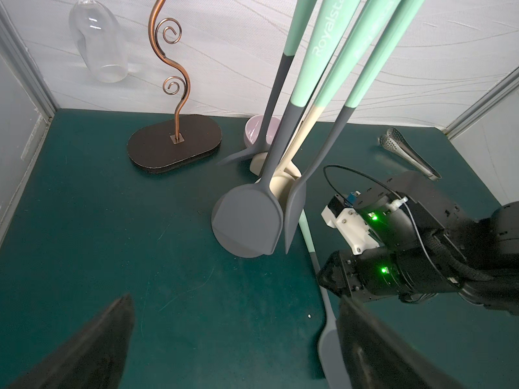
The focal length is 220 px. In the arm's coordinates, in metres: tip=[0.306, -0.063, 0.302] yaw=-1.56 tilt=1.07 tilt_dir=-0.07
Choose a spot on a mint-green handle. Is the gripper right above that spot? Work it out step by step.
Mint-green handle: pixel (382, 49)
Where the gripper would land: (206, 336)
Offset right in the image ≈ 0.094 m
Offset up in the image ≈ 0.144 m
Image right, in the arm's axes = (cos(yaw), sin(yaw)) = (cos(-1.56), sin(-1.56)) = (0.011, -1.000)
Image up, in the arm's axes = (-sin(yaw), cos(yaw)) = (1.000, 0.011)
Move = offset right × image right + offset up × image up = 0.094 × (0.011, -1.000) + 0.144 × (1.000, 0.011) = (0.145, -0.092) m
Goal = tip + move = (0.306, -0.063) + (0.145, -0.092) = (0.451, -0.155) m
Length of the move = √(0.145² + (-0.092)²) = 0.172 m
Lined up (within 0.02 m)? 0.172 ≥ 0.02, so no
